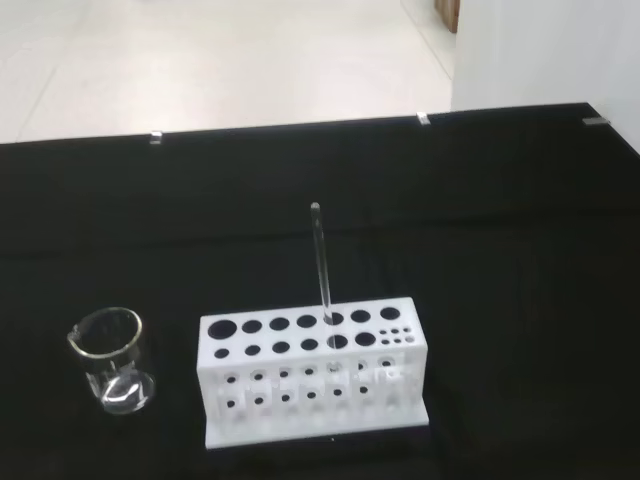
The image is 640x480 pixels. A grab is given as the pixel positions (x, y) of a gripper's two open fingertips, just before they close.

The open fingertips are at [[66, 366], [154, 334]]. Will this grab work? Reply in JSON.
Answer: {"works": true}

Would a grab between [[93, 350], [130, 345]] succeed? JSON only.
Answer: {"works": false, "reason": "too_narrow"}

